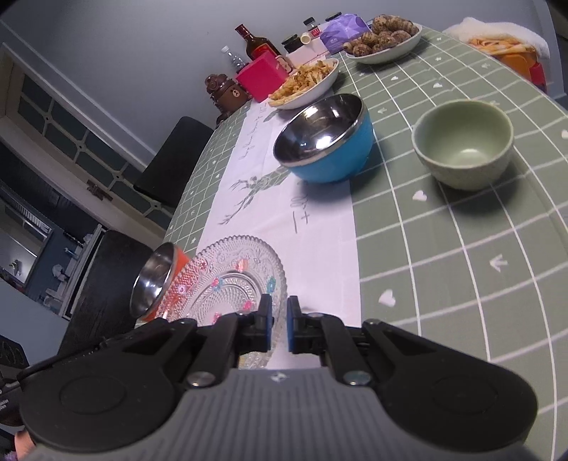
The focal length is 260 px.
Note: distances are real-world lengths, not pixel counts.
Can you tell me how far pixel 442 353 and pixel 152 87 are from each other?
50.44 inches

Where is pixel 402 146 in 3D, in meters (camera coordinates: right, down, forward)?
(0.149, -0.112, 0.285)

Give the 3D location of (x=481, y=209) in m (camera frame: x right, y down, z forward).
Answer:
(0.176, -0.025, 0.181)

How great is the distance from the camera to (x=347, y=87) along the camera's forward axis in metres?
0.46

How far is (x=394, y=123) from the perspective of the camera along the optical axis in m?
0.32

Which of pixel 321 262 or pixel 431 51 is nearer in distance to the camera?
pixel 321 262

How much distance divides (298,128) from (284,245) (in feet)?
0.52

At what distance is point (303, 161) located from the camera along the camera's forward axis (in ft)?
0.89

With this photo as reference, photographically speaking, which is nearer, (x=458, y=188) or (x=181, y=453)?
(x=181, y=453)

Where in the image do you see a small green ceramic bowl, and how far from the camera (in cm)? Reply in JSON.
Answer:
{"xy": [462, 142], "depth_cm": 20.9}

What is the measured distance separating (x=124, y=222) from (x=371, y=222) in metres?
2.07

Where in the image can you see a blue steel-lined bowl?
[325,138]

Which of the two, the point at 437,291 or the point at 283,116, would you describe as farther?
the point at 283,116

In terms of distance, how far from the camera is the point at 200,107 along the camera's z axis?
1.02 m

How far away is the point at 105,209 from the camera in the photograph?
5.716 feet

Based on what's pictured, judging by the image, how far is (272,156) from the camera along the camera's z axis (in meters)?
0.47

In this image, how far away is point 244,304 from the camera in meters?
0.18

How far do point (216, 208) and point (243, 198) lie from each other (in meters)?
0.08

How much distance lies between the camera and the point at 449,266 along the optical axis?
0.592 ft
